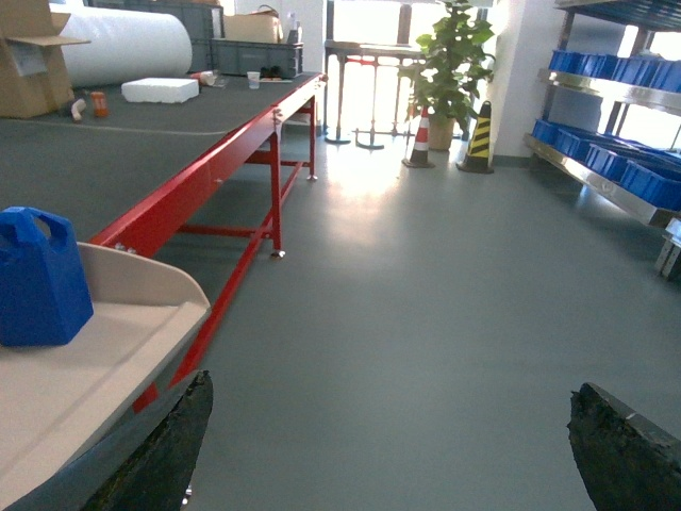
What distance separates the spot at (54, 441) from the camera? Measure in millimeters. Format: JSON

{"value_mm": 229}

So which is further, the spot at (66, 297) or the spot at (198, 398)? Format: JSON

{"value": "spot at (66, 297)"}

Check whether the distance from the camera to the spot at (144, 349) is below 600 mm. Format: JSON

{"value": true}

the depth at the spot at (66, 105)? Measure in millimeters. Format: JSON

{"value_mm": 1472}

Let me know the depth of the spot at (137, 241). Measure in millimeters. Format: JSON

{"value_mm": 821}

Range to the spot at (197, 185)? Measure in millimeters. Format: JSON

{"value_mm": 1046}

